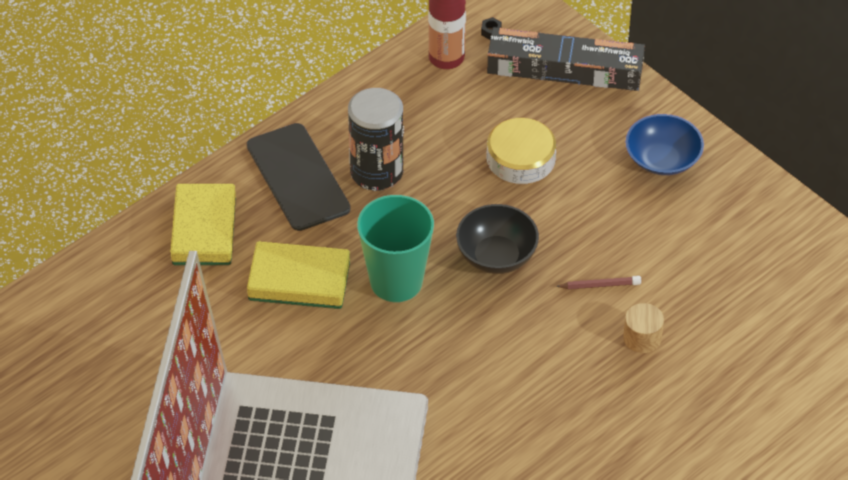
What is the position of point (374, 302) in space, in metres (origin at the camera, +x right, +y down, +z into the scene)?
(-0.058, 0.074, 2.975)

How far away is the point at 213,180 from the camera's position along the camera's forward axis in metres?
3.10

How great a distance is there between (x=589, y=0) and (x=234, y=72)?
65.6 centimetres

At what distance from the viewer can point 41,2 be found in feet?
14.89

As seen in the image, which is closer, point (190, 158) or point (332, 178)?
point (332, 178)

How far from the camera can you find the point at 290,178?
3087mm

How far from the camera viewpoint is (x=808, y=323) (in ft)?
9.70

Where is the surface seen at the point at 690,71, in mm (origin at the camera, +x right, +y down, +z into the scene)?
(385, -243, 3636)

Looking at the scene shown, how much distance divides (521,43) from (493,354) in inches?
18.41

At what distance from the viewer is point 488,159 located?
309.7 cm

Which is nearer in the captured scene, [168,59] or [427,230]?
[427,230]

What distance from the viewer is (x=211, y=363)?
2.82 metres

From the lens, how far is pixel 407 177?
309.9 centimetres

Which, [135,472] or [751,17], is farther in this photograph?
[751,17]

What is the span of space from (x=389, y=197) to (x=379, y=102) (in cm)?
13.8

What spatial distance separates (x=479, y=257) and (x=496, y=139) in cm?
16.6

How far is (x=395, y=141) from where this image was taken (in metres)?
3.02
